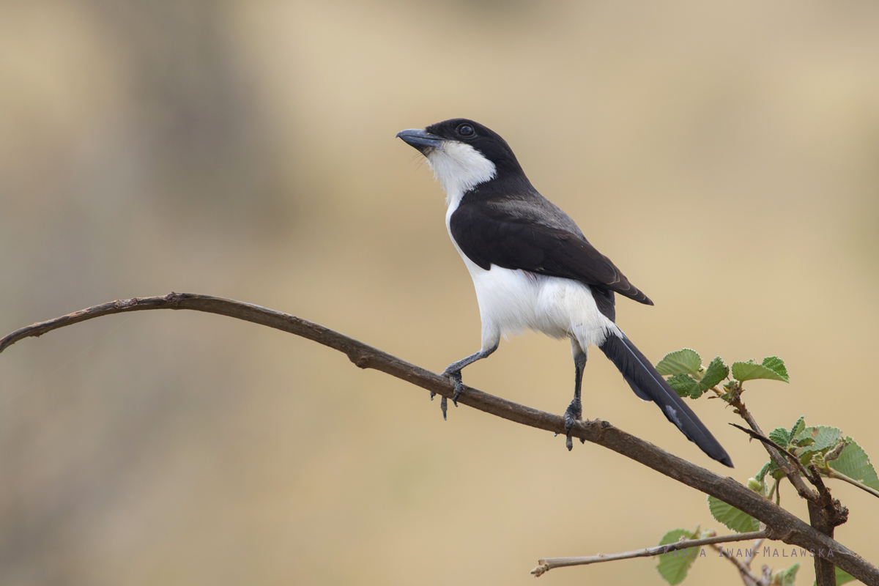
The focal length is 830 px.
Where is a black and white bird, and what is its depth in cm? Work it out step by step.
Location: (537, 269)
Opposite edges: (418, 129), (727, 464)
Size in the image = sqrt((727 - 418)**2 + (464 - 129)**2) = 456 px
Physical size ~ 20.0 cm
Distance = focal length * physical size / size in the image = 830 * 20.0 / 456 = 36.4 cm
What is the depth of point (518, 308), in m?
0.360
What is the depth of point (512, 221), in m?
0.374
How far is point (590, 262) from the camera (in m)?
0.349
